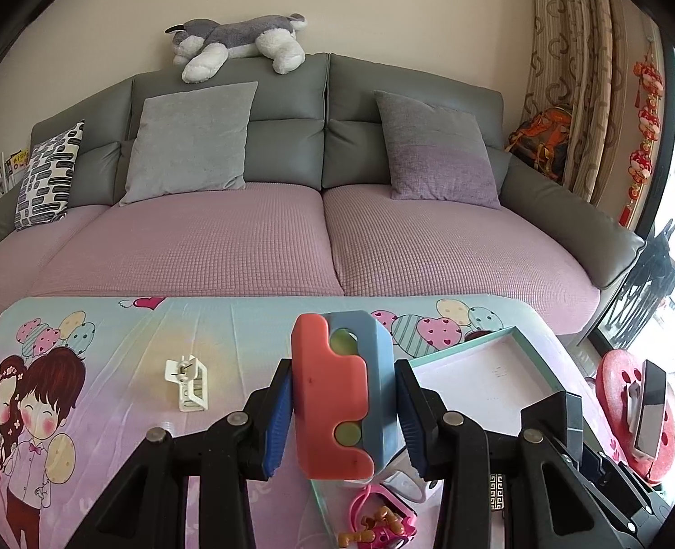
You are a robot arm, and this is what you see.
Query: Looking at this photo, is the pink dog toy at (384, 532) farther from the camera than the shallow teal-rimmed tray at (531, 360)? Answer yes or no.
Result: No.
Query: depth from camera for the surface at (245, 123)
Result: 0.728 metres.
Query: From the camera's point of view, is the sofa at (298, 238) more than 0.29 metres away? Answer yes or no.
Result: Yes.
Query: Check if the white clip at (187, 383) is closer to camera than the surface at (223, 266). Answer yes or no.
Result: Yes.
Query: how much deeper in the frame is the surface at (293, 239) than the surface at (295, 344)
Result: 0.421 metres.
Query: In the actual world, the sofa at (298, 238) is how far from the white clip at (187, 383)?
Result: 0.367 metres.
Query: Less than 2 metres from the camera: is that where the surface at (508, 224) is? Answer yes or no.
Result: Yes.
